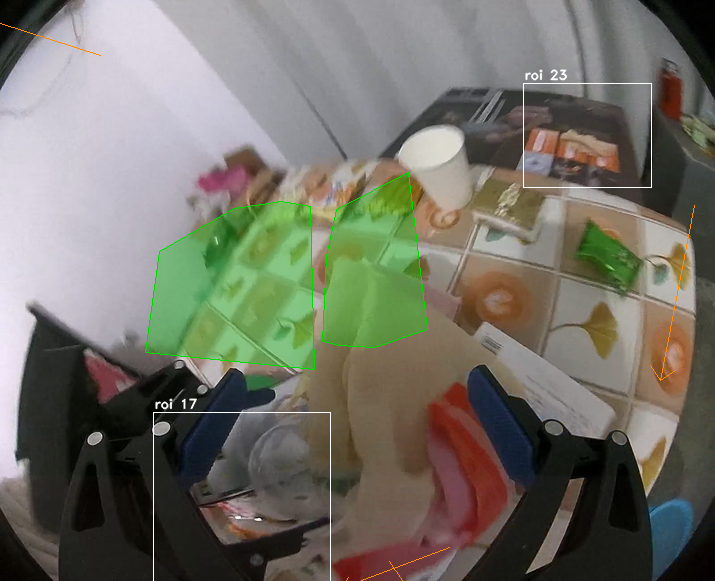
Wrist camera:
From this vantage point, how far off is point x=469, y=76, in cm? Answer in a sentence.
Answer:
Measured from the camera, point x=469, y=76 is 61.2 centimeters away.
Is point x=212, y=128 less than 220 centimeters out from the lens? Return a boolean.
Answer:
true
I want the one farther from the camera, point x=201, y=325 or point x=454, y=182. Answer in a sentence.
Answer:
Comparing how far point x=201, y=325 and point x=454, y=182 are from the camera, the farther is point x=201, y=325.
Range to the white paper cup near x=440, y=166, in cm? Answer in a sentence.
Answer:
Seen from the camera, the white paper cup near x=440, y=166 lies at a depth of 23.8 centimeters.
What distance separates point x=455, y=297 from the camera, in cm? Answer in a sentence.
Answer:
In camera coordinates, point x=455, y=297 has a depth of 23.5 centimeters.
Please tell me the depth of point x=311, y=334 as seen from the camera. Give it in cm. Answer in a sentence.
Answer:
Point x=311, y=334 appears at a camera distance of 31.4 centimeters.
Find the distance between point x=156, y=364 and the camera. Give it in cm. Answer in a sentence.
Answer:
Along the camera's viewing axis, point x=156, y=364 is 135.3 centimeters out.
